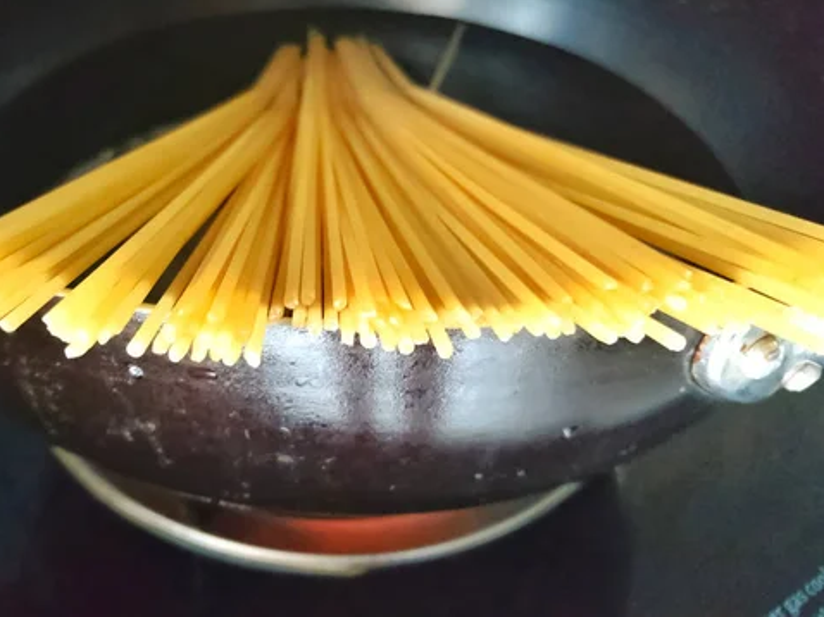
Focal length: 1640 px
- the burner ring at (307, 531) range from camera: 49 centimeters.
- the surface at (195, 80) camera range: 61 centimeters.
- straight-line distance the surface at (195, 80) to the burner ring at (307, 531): 19 centimeters.
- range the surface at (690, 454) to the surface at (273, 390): 18 centimeters.
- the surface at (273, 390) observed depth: 40 centimeters.
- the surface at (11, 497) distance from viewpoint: 50 centimeters.
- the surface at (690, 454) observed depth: 52 centimeters.
